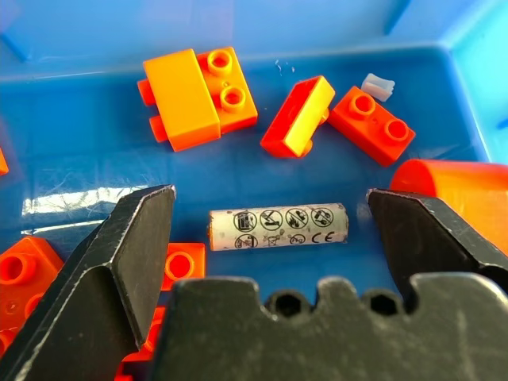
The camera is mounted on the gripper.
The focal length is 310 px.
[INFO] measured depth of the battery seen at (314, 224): 11 centimetres
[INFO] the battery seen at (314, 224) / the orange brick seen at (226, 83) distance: 6 centimetres
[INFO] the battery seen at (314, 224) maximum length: 5 centimetres
